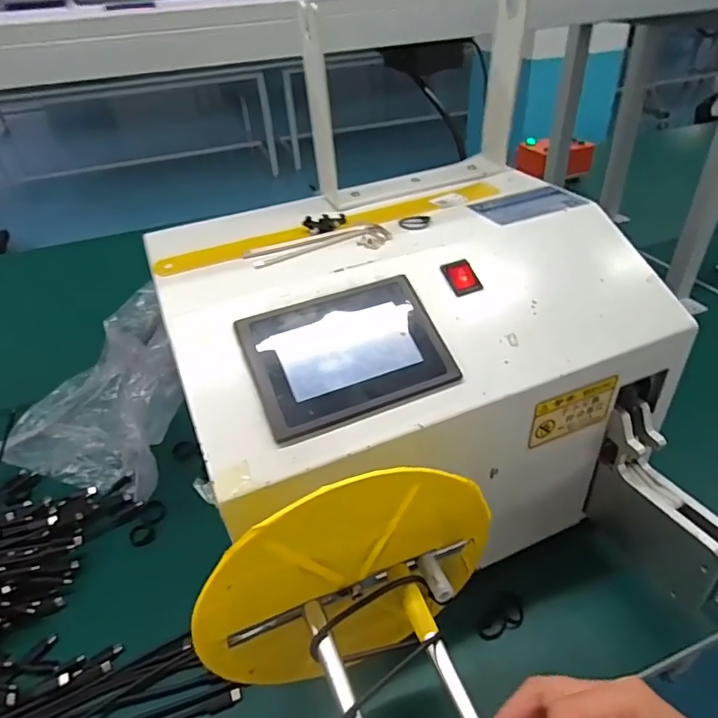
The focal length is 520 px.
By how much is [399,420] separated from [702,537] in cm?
25.5

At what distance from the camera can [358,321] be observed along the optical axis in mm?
385

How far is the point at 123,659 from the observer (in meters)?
0.46

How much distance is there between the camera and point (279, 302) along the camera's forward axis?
0.39 meters

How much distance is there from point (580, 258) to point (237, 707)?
46.7 centimetres

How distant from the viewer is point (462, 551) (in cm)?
36.5

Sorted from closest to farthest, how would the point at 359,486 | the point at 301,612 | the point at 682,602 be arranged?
the point at 359,486, the point at 301,612, the point at 682,602

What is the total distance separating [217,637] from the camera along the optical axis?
1.005 feet

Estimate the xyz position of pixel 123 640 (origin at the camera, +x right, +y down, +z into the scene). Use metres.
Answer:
(-0.220, 0.263, 0.485)

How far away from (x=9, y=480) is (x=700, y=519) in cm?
71.2

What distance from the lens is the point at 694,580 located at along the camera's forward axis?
1.369 feet

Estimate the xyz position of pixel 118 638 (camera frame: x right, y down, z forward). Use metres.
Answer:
(-0.226, 0.262, 0.489)

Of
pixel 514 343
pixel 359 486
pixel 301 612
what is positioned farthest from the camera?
pixel 514 343

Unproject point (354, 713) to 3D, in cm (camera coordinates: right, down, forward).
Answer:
(-0.3, 19.1, 28.0)

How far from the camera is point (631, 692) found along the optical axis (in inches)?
10.61

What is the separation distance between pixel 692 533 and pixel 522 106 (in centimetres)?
110.1

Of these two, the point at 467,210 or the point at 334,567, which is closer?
the point at 334,567

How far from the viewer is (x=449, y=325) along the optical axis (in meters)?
0.40

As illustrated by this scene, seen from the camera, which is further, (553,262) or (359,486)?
(553,262)

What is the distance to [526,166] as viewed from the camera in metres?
1.27

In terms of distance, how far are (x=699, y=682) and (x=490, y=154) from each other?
1042mm

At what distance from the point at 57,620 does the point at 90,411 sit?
0.28 meters

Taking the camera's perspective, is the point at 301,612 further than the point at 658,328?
No
